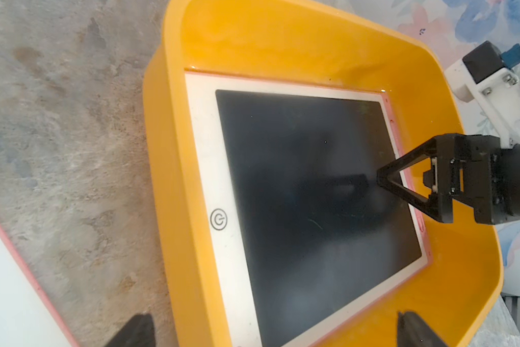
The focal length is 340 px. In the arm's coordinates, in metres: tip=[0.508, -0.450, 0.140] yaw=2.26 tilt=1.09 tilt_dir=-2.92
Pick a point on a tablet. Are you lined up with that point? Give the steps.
Tablet: pixel (319, 242)
Spot straight below the gripper: (132, 318)
Gap right in the image ≈ 0.140 m
Gap up in the image ≈ 0.048 m
Image right, in the arm's axes = (cos(yaw), sin(yaw)) = (cos(2.26), sin(2.26)) = (-0.636, 0.772)
Image up, in the arm's axes = (-sin(yaw), cos(yaw)) = (-0.772, -0.636)
Move = gap right · image right + gap up · image up = 0.140 · (-0.636, 0.772) + 0.048 · (-0.772, -0.636) = (-0.126, 0.078) m
Goal = tip + move = (0.508, -0.450) + (-0.126, 0.078) = (0.382, -0.372) m
Distance to move = √((-0.126)² + 0.078²) = 0.148 m
Lined up (within 0.02 m)? 0.148 ≥ 0.02, so no
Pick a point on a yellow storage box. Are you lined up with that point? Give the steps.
Yellow storage box: pixel (238, 27)
Spot straight below the gripper: (132, 318)
Gap right in the image ≈ 0.023 m
Gap up in the image ≈ 0.156 m
Image right, in the arm's axes = (cos(yaw), sin(yaw)) = (cos(2.26), sin(2.26)) = (-0.636, 0.772)
Image up, in the arm's axes = (-sin(yaw), cos(yaw)) = (-0.772, -0.636)
Move = gap right · image right + gap up · image up = 0.023 · (-0.636, 0.772) + 0.156 · (-0.772, -0.636) = (-0.135, -0.081) m
Goal = tip + move = (0.508, -0.450) + (-0.135, -0.081) = (0.373, -0.531) m
Distance to move = √((-0.135)² + (-0.081)²) = 0.157 m
Lined up (within 0.02 m)? 0.157 ≥ 0.02, so no
